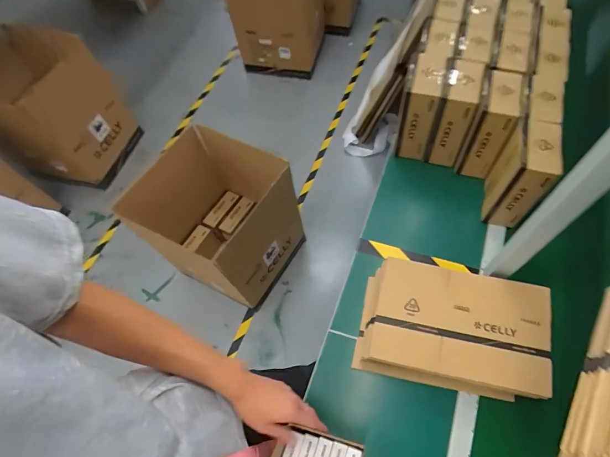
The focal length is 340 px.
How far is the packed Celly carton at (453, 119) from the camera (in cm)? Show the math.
Edges: (472, 62), (445, 166)
Real size ≈ 28.1 cm
Apparent size = √((472 - 445)² + (166 - 62)²) = 107 px
Distance = focal length × real size / apparent size = 340 × 28.1 / 107 = 89.3 cm
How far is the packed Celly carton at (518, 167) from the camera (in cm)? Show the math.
Edges: (555, 124), (492, 225)
Real size ≈ 27.5 cm
Apparent size = √((555 - 492)² + (225 - 124)²) = 119 px
Distance = focal length × real size / apparent size = 340 × 27.5 / 119 = 78.6 cm
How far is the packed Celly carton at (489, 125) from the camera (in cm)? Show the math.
Edges: (514, 72), (473, 177)
Real size ≈ 28.4 cm
Apparent size = √((514 - 473)² + (177 - 72)²) = 113 px
Distance = focal length × real size / apparent size = 340 × 28.4 / 113 = 85.5 cm
